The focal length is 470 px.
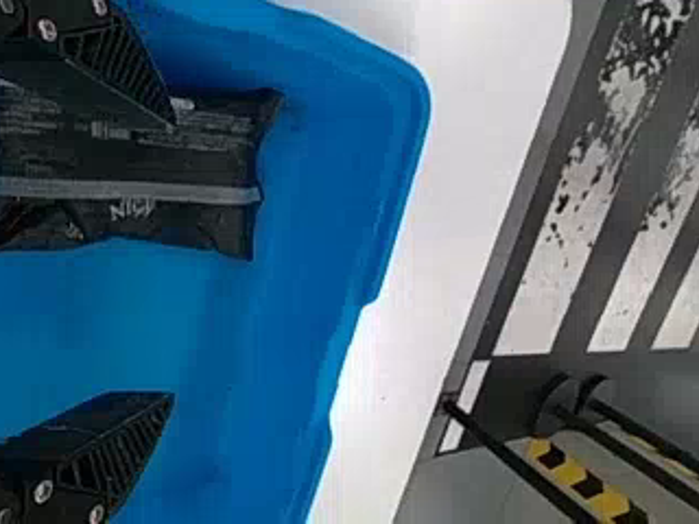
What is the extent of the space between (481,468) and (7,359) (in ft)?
7.33

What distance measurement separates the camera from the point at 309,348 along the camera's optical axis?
27.1cm

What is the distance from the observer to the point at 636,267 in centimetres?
225.5

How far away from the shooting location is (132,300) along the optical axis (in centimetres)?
25.8

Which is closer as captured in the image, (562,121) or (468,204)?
(468,204)

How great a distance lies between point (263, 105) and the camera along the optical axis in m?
0.23

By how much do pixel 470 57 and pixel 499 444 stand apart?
152.0cm

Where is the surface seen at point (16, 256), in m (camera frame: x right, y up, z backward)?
(-0.156, 0.003, -0.218)

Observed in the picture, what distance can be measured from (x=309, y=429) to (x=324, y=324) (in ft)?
0.21

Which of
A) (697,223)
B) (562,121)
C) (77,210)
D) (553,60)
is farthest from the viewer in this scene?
(697,223)

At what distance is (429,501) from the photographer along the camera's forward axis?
2.00 m

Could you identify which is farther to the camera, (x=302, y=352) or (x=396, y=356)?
(x=396, y=356)

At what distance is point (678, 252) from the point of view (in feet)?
8.05

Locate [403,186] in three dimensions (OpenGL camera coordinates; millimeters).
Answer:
(27, 38, -236)

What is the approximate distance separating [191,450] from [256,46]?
25.7 centimetres

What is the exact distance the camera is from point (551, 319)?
199.9 cm

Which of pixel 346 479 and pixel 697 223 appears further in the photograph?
pixel 697 223

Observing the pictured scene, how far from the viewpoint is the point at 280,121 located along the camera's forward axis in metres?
0.27

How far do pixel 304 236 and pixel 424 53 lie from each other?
0.15 m

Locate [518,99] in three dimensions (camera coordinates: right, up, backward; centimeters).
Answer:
(13.1, 12.7, -36.6)

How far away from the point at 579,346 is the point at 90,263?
2367 mm

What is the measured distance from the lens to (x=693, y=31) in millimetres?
1816

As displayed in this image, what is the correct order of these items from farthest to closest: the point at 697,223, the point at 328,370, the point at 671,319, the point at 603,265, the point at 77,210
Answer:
the point at 671,319 > the point at 697,223 > the point at 603,265 > the point at 328,370 > the point at 77,210
